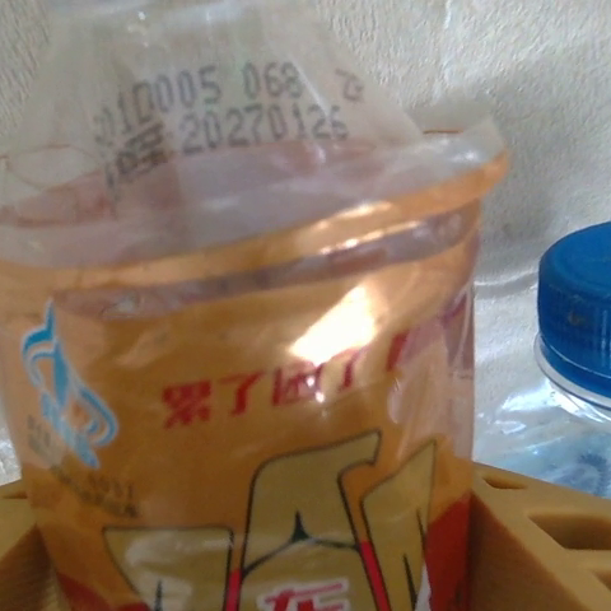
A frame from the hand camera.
**Question:** The orange-labelled bottle located at (x=234, y=383) is how far from the camera?
**Answer:** 4.8 centimetres

**Question:** how much to move the arm left or right and up or down so it lines up with the orange-labelled bottle located at (x=234, y=383)
**Answer:** Left 0.2 centimetres and up 4.4 centimetres

